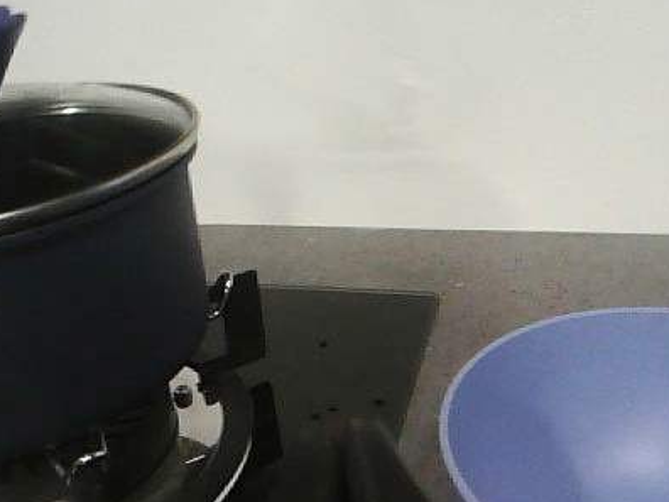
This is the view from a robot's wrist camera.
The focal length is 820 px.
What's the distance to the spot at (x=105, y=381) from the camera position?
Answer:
Depth: 29.0 centimeters.
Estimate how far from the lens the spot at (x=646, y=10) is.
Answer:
50.2 centimeters or so.
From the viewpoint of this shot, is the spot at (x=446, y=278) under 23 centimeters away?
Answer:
no
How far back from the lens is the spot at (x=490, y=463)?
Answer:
I'd say 31.2 centimeters.
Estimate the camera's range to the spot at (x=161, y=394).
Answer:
Approximately 36.2 centimeters.
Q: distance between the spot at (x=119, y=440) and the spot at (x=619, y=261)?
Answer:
The distance is about 32.4 centimeters.
